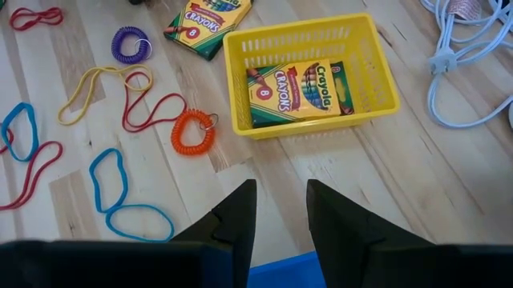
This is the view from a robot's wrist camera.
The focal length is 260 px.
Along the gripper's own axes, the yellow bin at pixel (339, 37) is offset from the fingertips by 8 cm to the right, 7 cm up and 21 cm forward.
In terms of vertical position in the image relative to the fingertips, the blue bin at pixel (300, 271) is further down.
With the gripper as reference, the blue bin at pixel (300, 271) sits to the right.
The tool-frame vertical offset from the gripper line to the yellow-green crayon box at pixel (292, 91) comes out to 1 cm up.
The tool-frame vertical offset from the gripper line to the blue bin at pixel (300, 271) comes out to 15 cm down.
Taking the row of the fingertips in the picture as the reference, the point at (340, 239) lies below it.
